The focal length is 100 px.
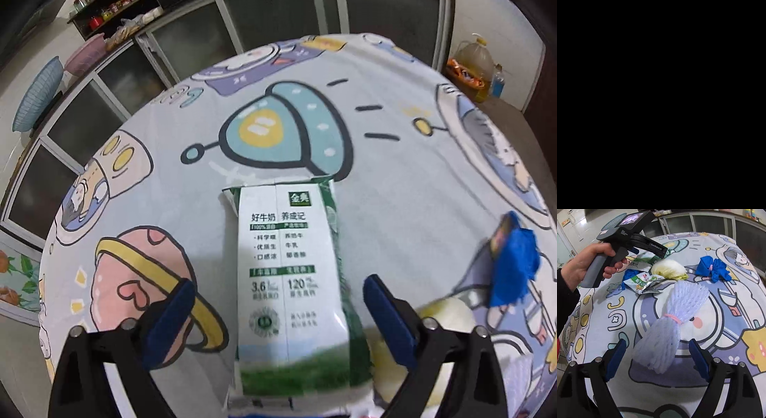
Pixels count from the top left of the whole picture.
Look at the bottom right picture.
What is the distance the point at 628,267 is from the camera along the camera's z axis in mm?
260

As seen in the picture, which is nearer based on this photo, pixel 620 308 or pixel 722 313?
pixel 722 313

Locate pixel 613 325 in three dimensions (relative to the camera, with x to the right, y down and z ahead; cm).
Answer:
(-9.6, 2.5, 18.3)

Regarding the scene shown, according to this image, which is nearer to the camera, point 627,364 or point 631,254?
point 627,364

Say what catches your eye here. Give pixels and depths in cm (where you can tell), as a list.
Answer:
- white foam fruit net (670, 321)
- crumpled blue glove (712, 270): 17.9 cm
- green snack wrapper (643, 282): 21.3 cm

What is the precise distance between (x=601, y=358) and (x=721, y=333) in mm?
151

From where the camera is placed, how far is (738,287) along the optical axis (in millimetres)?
156

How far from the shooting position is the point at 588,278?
14.1cm

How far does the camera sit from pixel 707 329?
13.4 cm

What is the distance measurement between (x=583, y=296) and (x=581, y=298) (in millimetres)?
14

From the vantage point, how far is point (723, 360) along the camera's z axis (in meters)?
0.10

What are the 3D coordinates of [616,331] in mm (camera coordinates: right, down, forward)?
(-85, 35, 173)

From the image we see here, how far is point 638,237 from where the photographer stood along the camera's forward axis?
0.14 m

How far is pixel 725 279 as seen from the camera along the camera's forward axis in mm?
168

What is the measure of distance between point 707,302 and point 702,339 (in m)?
0.07

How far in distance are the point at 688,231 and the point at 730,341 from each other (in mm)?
1611

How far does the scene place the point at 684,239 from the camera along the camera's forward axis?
37.0 cm
